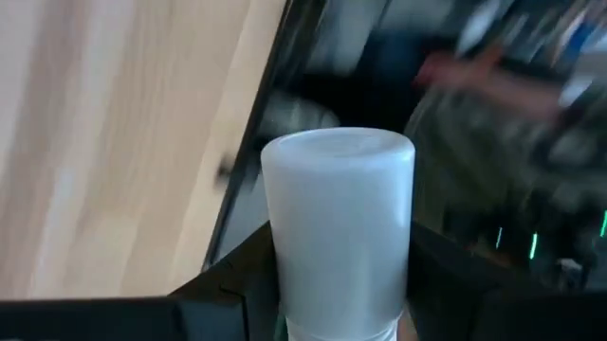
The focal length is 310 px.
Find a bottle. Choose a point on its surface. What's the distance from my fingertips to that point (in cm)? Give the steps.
Where the fingertips would meet: pixel (334, 227), depth ~ 11.0 cm
Bottle: pixel (336, 227), depth ~ 7.1 cm
Forward = object depth - fingertip depth = 7.1 - 11.0 = -3.9 cm
Right of the fingertips ~ -0.3 cm
Down from the fingertips ~ -0.7 cm
Distance = sqrt(forward**2 + right**2 + down**2) = sqrt((-3.9)**2 + (-0.3)**2 + (-0.7)**2) = 4.0 cm
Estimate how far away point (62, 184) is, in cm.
21.0
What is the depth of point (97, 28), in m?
0.194
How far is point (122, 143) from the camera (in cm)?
23.2
